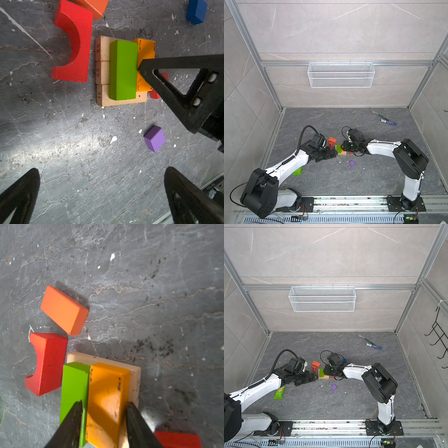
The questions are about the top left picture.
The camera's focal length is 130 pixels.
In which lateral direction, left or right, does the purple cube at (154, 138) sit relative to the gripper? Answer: Right
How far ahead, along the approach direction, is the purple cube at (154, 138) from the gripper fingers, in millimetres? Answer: 100 millimetres
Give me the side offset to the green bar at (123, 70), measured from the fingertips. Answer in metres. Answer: 0.025 metres to the right
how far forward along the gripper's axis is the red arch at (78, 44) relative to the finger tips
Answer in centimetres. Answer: 6.8 centimetres
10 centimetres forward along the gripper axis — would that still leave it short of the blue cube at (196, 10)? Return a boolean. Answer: True
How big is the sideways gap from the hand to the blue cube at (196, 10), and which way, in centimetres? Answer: 15.9 centimetres to the right
